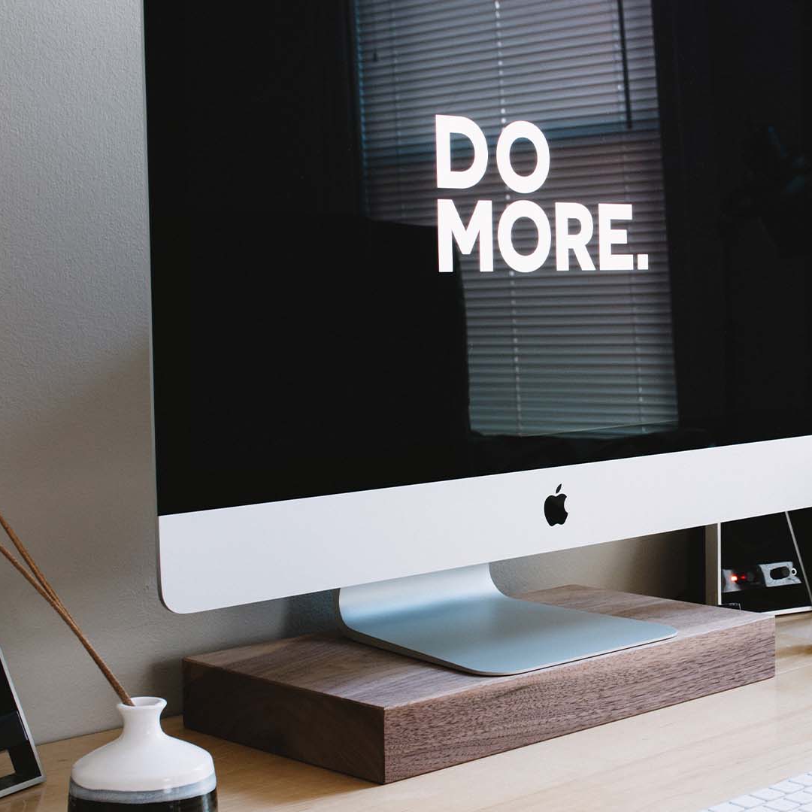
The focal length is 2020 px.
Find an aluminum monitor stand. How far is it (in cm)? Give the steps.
Location: (481, 625)
Opposite edges: (337, 607), (674, 633)
Apparent size = sqrt((674 - 337)**2 + (633 - 607)**2) = 338 px
Real size ~ 24.3 cm
Distance from the camera = focal length * real size / apparent size = 2020 * 24.3 / 338 = 145.2 cm
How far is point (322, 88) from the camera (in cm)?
131.2
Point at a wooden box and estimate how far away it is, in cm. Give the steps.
Location: (450, 704)
Opposite edges: (186, 721), (771, 656)
Apparent size = sqrt((771 - 186)**2 + (721 - 656)**2) = 589 px
Real size ~ 39.6 cm
Distance from the camera = focal length * real size / apparent size = 2020 * 39.6 / 589 = 135.8 cm
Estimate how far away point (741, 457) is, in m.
1.580
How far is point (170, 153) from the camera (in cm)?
124.3
